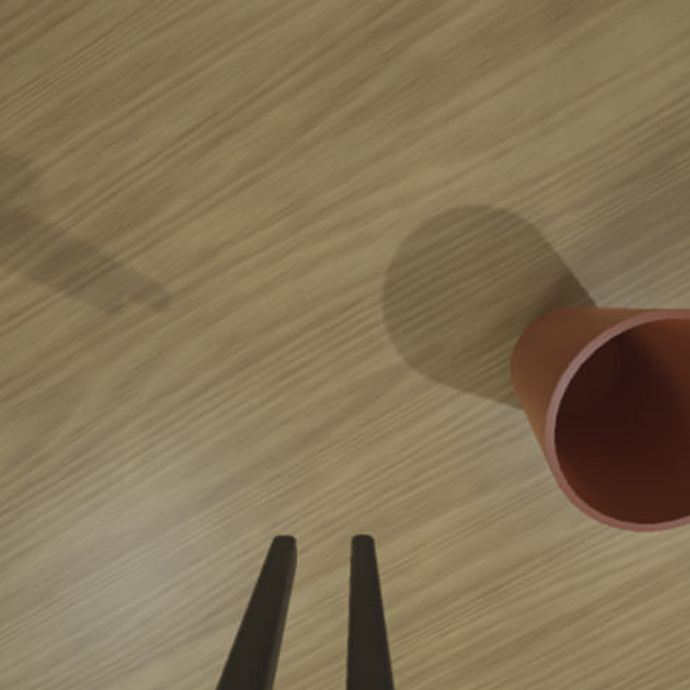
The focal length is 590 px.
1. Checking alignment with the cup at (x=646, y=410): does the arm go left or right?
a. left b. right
b
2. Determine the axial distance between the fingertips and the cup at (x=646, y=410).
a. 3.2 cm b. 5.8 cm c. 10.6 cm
c
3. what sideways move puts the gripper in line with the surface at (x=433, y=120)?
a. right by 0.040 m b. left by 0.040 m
a
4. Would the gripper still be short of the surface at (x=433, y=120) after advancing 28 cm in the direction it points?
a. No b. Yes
a
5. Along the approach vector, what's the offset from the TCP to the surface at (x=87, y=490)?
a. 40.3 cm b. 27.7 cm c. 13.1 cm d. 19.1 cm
c
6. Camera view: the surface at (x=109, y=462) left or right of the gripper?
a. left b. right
a
